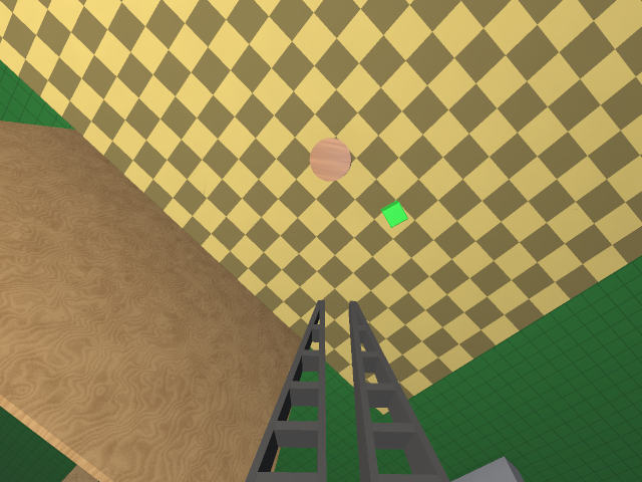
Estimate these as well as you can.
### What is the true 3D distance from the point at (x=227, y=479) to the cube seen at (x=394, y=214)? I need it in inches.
21.4

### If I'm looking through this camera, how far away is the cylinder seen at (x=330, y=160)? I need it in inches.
11.4

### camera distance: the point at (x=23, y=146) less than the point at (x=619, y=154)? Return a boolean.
False

